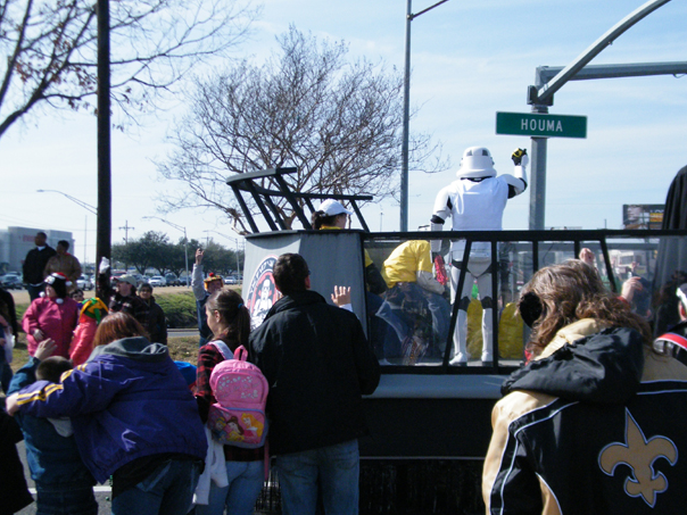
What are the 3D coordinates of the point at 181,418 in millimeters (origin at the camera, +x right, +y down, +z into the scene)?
(-714, 713, 3284)

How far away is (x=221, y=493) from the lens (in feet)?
11.7

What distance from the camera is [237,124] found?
18.1m

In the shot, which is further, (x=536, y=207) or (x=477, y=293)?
(x=536, y=207)

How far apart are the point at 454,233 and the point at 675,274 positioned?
1515mm

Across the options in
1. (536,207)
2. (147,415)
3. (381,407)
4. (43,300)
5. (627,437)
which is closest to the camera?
(627,437)

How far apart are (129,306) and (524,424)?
18.8 feet

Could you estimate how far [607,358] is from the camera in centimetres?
172

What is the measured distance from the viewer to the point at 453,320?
508cm

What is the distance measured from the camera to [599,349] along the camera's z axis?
1755mm

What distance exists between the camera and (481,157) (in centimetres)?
595

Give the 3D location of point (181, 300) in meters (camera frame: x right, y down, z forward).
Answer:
(-5.76, 1.54, 26.46)

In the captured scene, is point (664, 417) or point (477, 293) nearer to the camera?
point (664, 417)

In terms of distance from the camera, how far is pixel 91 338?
5884mm

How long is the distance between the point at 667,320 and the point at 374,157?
13795mm

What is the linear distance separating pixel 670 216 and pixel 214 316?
3.69 metres

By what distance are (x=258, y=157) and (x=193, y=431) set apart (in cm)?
1544

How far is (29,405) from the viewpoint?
3.27m

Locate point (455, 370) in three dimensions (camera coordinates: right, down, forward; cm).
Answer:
(77, 77, 504)

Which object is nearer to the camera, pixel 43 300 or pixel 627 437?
pixel 627 437

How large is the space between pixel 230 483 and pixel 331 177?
14.5 meters

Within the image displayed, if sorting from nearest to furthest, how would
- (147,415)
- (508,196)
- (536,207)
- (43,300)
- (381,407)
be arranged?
(147,415) < (381,407) < (508,196) < (43,300) < (536,207)

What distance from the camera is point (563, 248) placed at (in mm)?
4934
